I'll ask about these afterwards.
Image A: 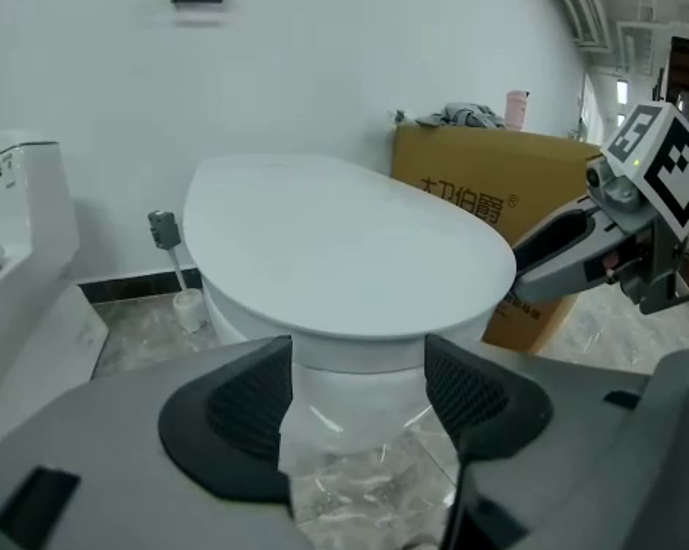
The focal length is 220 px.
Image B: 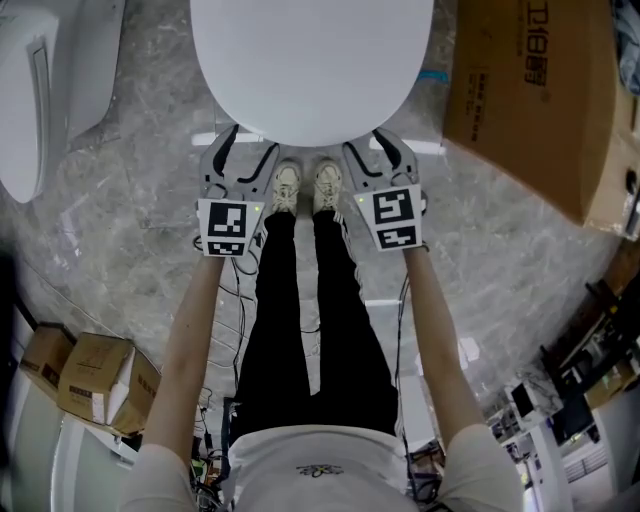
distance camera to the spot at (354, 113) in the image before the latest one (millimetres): 724
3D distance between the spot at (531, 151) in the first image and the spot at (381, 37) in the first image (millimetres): 752
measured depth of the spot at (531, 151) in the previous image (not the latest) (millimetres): 392
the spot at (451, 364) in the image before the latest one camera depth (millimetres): 74
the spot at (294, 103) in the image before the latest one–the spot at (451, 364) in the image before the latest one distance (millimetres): 864
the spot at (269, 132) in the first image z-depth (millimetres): 652
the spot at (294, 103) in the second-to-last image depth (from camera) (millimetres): 624
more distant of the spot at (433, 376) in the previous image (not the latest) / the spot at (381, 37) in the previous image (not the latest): spot at (381, 37) in the previous image (not the latest)
